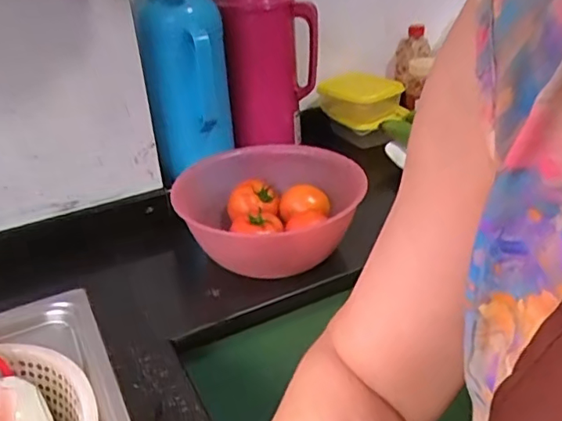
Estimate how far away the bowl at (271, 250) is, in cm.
74.3
